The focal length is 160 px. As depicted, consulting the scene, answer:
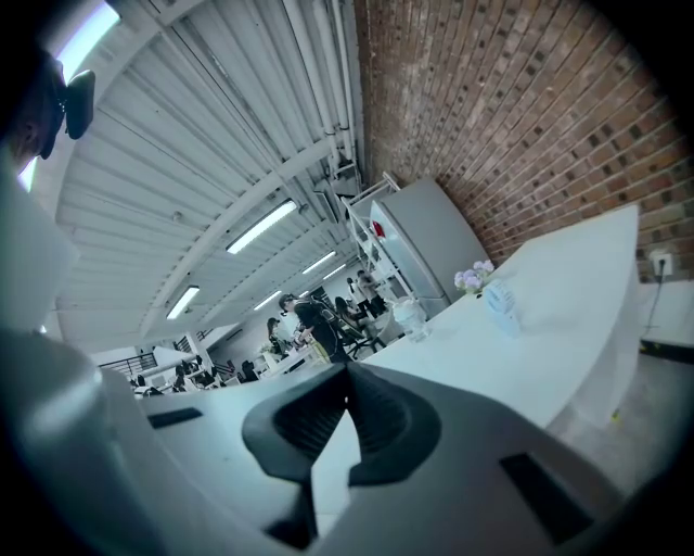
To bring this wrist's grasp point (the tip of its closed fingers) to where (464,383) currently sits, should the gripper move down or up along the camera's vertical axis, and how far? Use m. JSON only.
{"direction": "down", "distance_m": 0.163}

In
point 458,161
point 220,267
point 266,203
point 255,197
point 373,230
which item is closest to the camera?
point 458,161

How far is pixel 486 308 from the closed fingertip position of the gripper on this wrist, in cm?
58.7

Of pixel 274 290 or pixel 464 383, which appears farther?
pixel 274 290

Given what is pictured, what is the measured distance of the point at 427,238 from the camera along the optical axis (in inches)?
43.26

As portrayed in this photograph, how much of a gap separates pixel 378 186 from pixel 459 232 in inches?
43.81

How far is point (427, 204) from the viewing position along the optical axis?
1.117m

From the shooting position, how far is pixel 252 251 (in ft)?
10.621

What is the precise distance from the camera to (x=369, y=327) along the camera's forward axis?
11.198 feet

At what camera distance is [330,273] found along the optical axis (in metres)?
5.034

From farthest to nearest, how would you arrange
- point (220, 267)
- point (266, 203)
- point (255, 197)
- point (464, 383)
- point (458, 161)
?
point (220, 267) → point (266, 203) → point (255, 197) → point (458, 161) → point (464, 383)

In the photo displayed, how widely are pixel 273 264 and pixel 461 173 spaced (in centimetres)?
414.2

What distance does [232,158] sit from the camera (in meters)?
1.344

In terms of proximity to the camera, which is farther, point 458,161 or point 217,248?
point 217,248

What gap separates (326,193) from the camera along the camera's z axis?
2545mm

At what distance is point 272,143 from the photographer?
1499 mm

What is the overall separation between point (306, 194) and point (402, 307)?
9.398ft

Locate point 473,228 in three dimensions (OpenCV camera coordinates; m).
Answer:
(1.043, -0.436, 1.130)

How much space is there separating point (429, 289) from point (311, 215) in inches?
120.48

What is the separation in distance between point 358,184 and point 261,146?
1.583 metres

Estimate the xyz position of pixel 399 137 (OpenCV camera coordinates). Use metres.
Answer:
(0.482, -1.334, 1.193)

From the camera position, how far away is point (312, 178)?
2.432m

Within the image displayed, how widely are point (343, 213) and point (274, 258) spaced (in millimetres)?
2077

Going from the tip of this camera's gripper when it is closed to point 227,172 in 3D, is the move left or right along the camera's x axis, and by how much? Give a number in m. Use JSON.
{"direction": "left", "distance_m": 1.406}

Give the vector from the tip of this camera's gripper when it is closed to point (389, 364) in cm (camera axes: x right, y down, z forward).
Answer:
(16.3, 25.5, 45.1)

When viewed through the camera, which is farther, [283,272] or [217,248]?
[283,272]

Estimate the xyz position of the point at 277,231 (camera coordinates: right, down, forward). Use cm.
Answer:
(-148.3, -103.4, 320.4)
